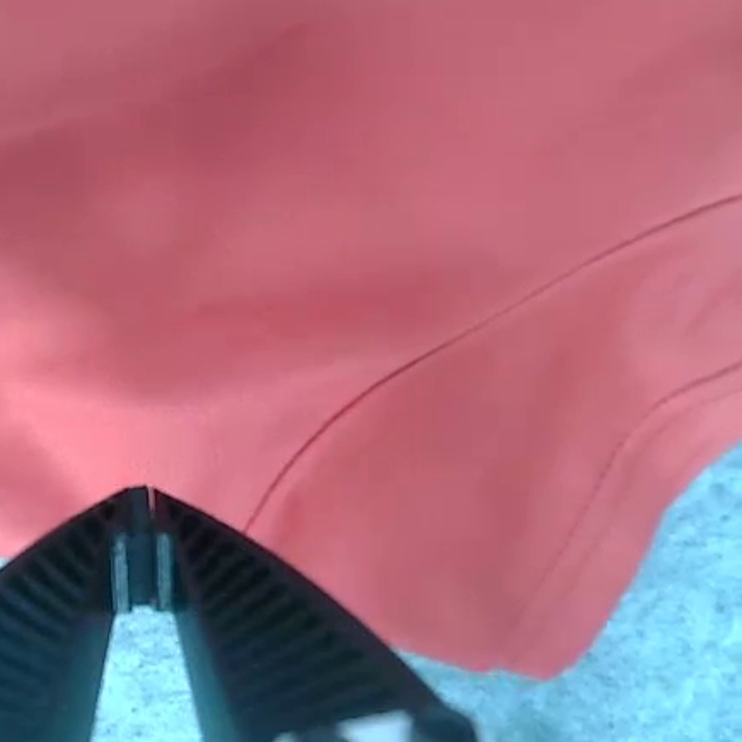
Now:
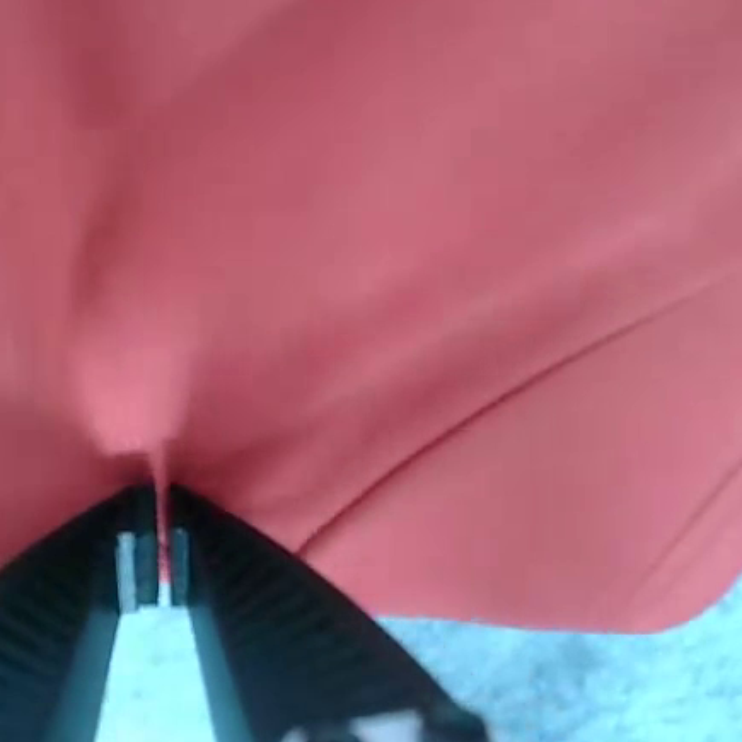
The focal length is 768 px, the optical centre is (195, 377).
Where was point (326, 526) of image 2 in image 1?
hidden
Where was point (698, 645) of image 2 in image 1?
[654, 721]
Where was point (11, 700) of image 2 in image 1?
on the gripper
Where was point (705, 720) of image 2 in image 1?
out of view
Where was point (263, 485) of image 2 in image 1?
hidden
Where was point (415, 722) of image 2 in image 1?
on the gripper
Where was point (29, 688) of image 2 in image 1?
on the gripper
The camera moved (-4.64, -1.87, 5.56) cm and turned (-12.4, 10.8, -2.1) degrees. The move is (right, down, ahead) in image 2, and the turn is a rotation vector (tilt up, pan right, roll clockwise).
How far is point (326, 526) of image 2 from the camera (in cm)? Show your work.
In image 1: hidden, so can't triangulate
Estimated depth ≈ 13.3 cm
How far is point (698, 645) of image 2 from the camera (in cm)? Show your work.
In image 1: (654, 721)
Lens distortion: small
Corrected for the turn = (654, 721) rotated by (12.4, -10.8, 2.1) degrees = (445, 528)
Disparity in x = 445 - 698 = -253 px
Pixels from centre = 445 - 195 = 250 px
Depth = (focal length * move right - pixels from centre * move ahead) / disparity = (768 * (-4.64) - 250 * 5.56) / (-253) = (-3563.52 - 1390) / (-253) = -4953.52 / (-253) = 19.6 cm
